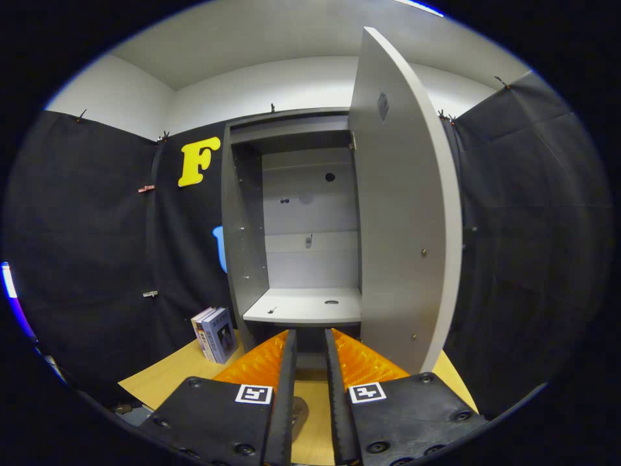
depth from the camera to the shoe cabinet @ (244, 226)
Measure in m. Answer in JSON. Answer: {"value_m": 0.595}
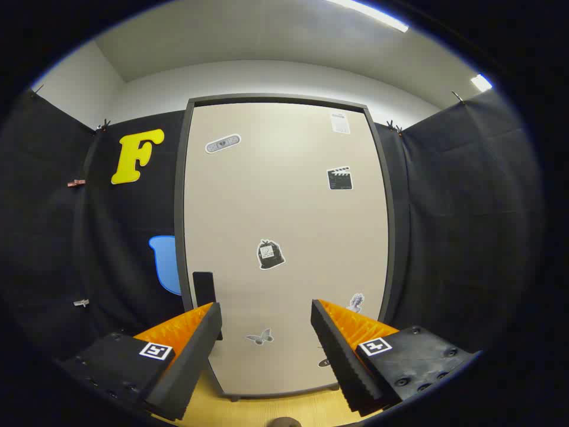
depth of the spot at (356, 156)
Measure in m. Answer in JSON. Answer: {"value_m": 0.317}
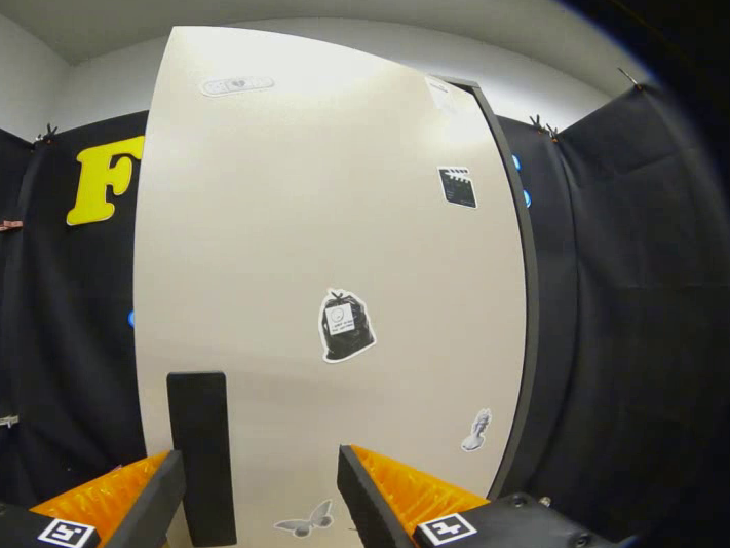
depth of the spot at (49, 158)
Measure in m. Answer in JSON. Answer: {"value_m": 0.660}
